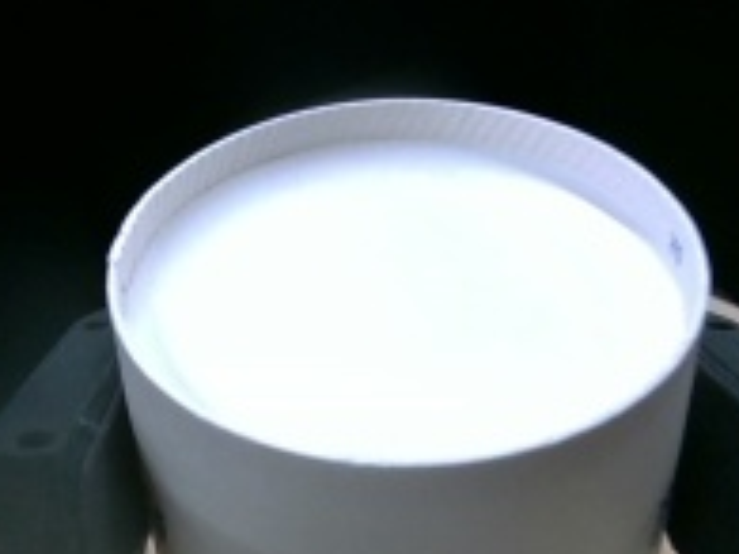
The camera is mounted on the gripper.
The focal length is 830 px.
Would you say the surface at (263, 354) sits under 0.04 meters away from the camera?
=> No
How far does the surface at (77, 464) lie from the point of view of this shot? Reply in plain English.
=> Its depth is about 0.071 meters.
Of the surface at (623, 430) and the surface at (615, 187), which one is farther from the camera? Reply in plain English.
=> That would be the surface at (615, 187).
Give the depth of the surface at (149, 335) relative to the camera. Reply in plain English.
=> Close to 0.077 meters.
Not the pixel distance, the real one: how far is the surface at (77, 464) from the surface at (263, 354)? Reply in plain English.
=> Best guess: 0.019 meters.
